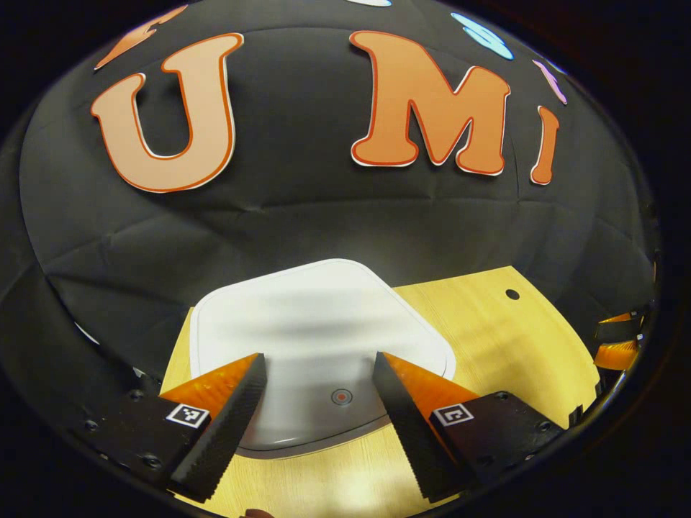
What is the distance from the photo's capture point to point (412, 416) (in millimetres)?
80

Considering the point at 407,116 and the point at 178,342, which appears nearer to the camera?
the point at 407,116

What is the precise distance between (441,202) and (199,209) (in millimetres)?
482

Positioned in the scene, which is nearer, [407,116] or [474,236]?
[407,116]

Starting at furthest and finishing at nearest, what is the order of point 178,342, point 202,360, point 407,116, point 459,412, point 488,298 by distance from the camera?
point 488,298 → point 178,342 → point 407,116 → point 202,360 → point 459,412

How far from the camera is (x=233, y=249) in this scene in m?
0.44

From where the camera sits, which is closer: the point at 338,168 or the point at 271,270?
the point at 338,168

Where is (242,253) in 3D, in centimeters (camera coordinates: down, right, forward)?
(-1.4, -21.5, 45.3)

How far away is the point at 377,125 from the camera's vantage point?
1.004 ft

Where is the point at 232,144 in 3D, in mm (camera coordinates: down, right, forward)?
(-200, -163, 280)

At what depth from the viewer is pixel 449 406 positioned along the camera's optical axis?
71 millimetres

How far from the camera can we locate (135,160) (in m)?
0.23

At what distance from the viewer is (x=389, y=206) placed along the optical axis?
43.3 centimetres

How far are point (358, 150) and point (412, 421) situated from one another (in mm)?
380

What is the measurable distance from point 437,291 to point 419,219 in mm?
306

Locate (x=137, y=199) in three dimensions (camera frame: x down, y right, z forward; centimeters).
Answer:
(-13.5, -38.1, 28.8)

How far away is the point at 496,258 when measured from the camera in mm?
671

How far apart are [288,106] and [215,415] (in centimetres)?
38.4

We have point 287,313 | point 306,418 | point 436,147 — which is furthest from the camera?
point 436,147

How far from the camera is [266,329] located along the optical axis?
0.21 m

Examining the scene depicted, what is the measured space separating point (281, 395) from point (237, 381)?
6.5 cm

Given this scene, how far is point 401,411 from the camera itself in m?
0.09

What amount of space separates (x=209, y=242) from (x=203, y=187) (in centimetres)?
15.1
